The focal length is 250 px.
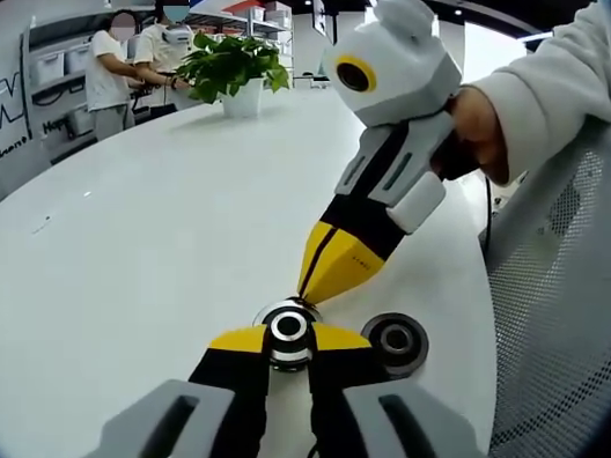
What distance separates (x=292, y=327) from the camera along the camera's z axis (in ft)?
0.416

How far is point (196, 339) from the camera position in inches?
5.45

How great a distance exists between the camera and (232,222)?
244 millimetres

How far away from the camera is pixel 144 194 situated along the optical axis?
0.301 m

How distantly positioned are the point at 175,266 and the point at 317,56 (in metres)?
5.215

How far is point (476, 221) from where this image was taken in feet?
0.796

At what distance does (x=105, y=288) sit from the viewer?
162 millimetres

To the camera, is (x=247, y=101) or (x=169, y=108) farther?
(x=169, y=108)

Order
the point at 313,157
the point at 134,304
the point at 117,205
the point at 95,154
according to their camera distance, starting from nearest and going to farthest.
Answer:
the point at 134,304, the point at 117,205, the point at 313,157, the point at 95,154

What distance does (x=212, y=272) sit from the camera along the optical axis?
0.618 ft

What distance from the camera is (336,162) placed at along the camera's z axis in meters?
0.371

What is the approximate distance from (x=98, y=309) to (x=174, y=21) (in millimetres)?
1598

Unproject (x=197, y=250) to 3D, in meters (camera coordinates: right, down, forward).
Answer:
(-0.099, 0.021, 0.209)

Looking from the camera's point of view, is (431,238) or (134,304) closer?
(134,304)

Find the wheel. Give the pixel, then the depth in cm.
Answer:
(287, 330), 12.6 cm

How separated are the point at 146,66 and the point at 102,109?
0.419 meters

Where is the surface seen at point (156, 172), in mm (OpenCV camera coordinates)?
(-262, -96, 366)

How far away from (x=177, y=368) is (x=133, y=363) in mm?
35
